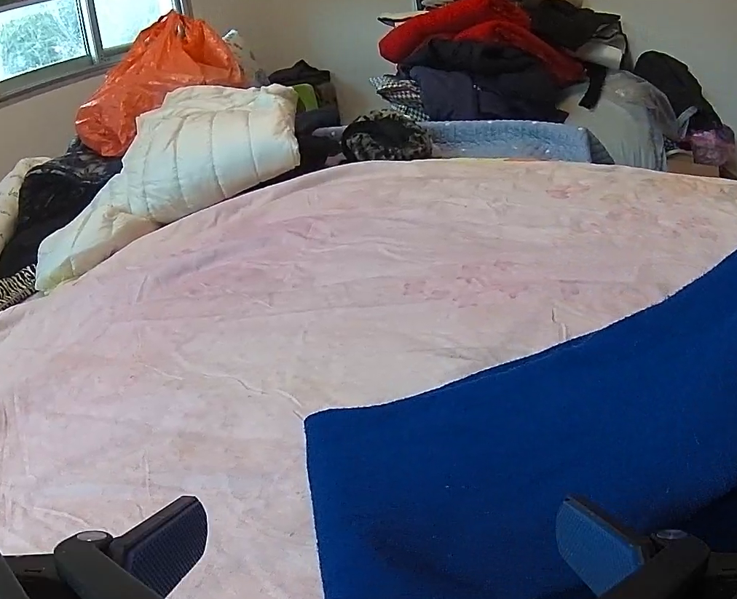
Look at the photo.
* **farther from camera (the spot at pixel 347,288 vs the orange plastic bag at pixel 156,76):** the orange plastic bag at pixel 156,76
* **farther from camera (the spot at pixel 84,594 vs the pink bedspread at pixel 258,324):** the pink bedspread at pixel 258,324
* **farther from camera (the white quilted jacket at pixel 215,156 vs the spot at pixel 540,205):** the white quilted jacket at pixel 215,156
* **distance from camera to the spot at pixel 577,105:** 178.5 centimetres
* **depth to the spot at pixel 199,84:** 99.8 centimetres
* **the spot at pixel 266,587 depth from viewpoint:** 21.9 centimetres
